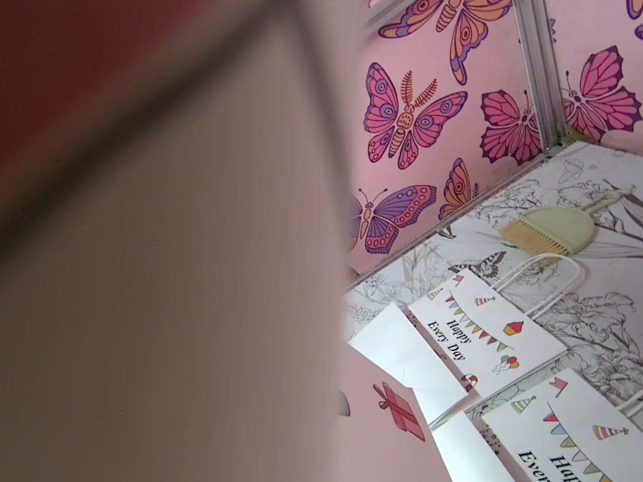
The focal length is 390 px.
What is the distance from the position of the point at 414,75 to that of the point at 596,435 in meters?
0.594

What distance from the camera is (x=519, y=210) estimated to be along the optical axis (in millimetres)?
774

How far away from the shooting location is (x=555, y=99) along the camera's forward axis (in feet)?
2.832

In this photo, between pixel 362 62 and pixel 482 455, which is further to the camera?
pixel 362 62

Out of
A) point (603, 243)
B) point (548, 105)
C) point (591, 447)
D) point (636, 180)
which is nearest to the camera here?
point (591, 447)

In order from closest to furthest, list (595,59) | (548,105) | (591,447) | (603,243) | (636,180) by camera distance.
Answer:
(591,447)
(603,243)
(636,180)
(595,59)
(548,105)

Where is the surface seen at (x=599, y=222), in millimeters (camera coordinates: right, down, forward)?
(415, -22, 676)

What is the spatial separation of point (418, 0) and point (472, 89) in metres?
0.193

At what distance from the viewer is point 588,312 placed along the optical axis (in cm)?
57.5

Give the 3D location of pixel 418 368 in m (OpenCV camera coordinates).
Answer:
(0.140, 0.179, 0.598)

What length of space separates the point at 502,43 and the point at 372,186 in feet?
1.079

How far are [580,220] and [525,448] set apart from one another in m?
0.370

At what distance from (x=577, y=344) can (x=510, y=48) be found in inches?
21.09

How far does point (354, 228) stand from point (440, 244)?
17.4cm

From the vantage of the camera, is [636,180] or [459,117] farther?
[459,117]

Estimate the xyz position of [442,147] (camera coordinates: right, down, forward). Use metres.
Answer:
(0.237, -0.175, 0.858)

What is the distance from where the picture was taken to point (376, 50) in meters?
0.741

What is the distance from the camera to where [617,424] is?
0.462 metres

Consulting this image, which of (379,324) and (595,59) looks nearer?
(379,324)

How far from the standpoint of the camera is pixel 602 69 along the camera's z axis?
0.755 m

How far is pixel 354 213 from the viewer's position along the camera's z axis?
0.851 metres

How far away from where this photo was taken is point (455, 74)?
2.645 ft

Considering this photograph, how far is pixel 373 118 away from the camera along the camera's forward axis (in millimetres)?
787
